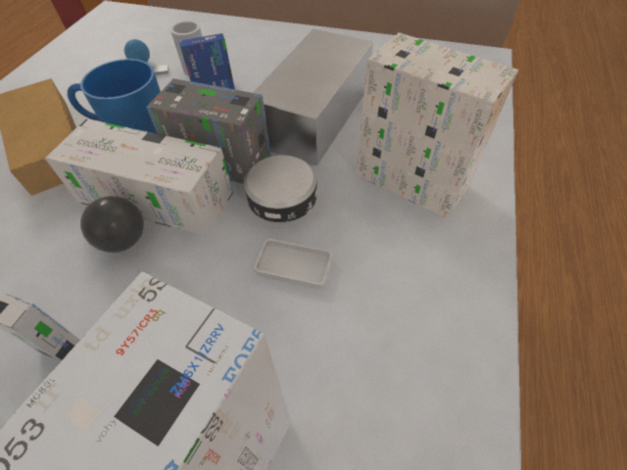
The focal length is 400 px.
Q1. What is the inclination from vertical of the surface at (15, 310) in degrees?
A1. 90°

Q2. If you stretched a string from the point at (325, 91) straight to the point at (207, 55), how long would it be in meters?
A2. 0.20 m

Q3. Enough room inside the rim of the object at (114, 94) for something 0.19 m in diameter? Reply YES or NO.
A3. NO

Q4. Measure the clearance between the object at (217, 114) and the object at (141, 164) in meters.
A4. 0.02 m

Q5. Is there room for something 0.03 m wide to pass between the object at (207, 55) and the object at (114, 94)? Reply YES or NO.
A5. YES

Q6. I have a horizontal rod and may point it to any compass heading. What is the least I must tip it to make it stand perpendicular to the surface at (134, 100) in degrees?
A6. 0°

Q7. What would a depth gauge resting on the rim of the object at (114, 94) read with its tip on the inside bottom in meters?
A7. 0.08 m

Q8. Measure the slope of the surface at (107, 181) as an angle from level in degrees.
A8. 90°

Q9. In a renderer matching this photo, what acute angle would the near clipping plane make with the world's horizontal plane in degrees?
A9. 37°

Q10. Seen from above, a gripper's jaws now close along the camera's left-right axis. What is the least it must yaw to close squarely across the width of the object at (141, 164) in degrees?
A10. 71°

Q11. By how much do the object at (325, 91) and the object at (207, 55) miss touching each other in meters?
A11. 0.10 m

